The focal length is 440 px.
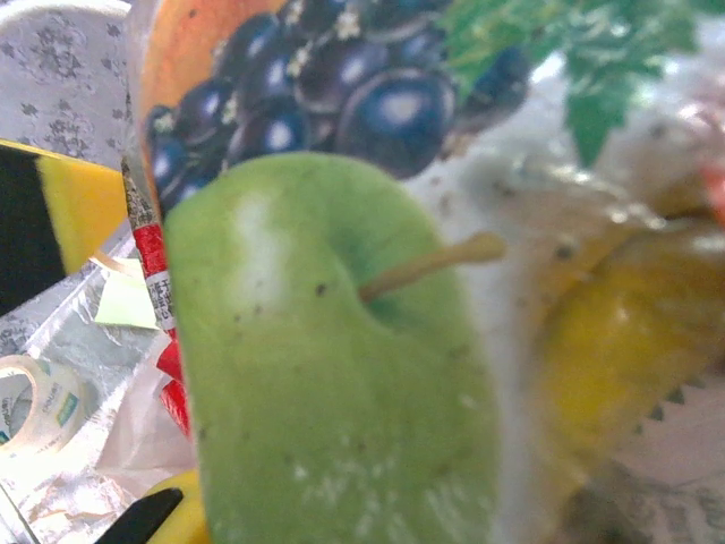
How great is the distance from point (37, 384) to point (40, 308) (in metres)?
0.141

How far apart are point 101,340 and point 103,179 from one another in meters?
0.410

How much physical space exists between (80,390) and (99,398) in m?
0.023

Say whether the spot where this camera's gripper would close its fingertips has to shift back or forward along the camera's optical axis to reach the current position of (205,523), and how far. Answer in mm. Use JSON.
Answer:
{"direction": "back", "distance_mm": 38}

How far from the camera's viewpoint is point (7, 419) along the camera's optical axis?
457mm

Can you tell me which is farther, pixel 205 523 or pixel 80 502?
pixel 80 502

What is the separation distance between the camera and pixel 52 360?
0.483m

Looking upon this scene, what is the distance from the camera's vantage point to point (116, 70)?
1.569ft

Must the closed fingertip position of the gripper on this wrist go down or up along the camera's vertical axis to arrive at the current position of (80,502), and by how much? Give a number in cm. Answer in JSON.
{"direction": "down", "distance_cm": 18.3}

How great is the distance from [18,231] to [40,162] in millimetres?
20

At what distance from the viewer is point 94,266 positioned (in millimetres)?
523

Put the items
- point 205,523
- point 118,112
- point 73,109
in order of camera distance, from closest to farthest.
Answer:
point 205,523 < point 73,109 < point 118,112

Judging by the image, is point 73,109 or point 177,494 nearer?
point 177,494

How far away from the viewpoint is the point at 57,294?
522mm

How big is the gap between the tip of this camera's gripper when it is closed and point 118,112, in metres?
0.545

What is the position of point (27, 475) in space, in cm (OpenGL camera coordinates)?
(-33.6, -20.3, -43.8)

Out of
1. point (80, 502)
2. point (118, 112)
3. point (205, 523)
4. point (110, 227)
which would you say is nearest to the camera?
point (205, 523)

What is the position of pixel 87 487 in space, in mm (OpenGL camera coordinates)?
(-266, -207, -421)

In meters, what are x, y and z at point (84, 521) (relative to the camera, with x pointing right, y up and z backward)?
(-0.261, -0.233, -0.409)

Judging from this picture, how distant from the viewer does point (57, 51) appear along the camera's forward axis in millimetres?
427

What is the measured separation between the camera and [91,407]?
453 millimetres

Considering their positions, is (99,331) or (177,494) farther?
(99,331)

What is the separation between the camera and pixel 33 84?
16.80 inches

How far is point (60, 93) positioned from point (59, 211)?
0.426 m

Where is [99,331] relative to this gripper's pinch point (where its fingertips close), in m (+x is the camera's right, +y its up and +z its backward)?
(-0.294, -0.030, -0.393)

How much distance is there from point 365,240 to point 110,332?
512 mm

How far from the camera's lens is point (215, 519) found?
2.21 inches
